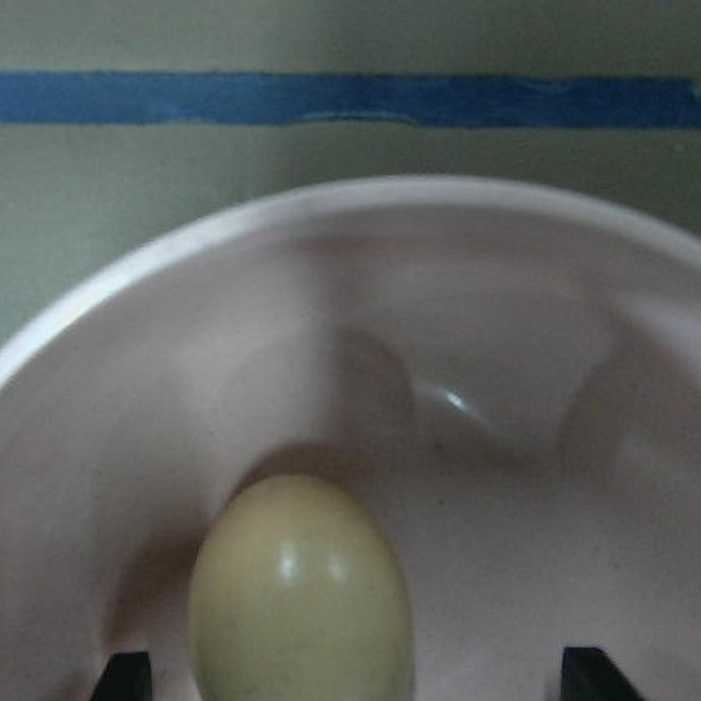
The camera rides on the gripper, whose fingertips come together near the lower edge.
need to line the fingers up with the egg, which way, left or right? left
What up/down adjustment of the end effector, in its own frame, centers it on the egg in cm? Just the number. Count up as positive. 2
